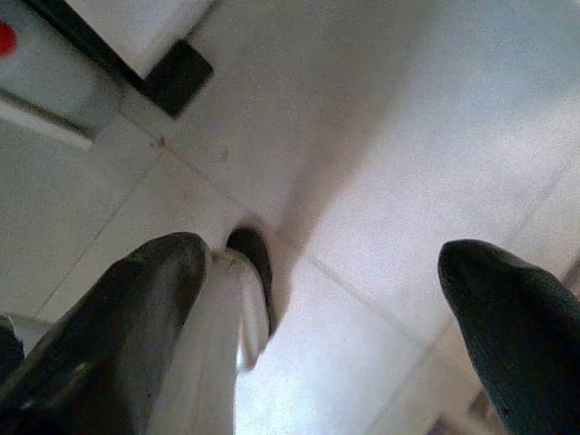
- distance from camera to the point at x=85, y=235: 0.634 m
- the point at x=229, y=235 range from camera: 0.631 m
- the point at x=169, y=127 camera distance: 0.630 m
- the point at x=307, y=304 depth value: 0.636 m
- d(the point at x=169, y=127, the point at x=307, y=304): 0.387 m
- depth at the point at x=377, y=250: 0.635 m
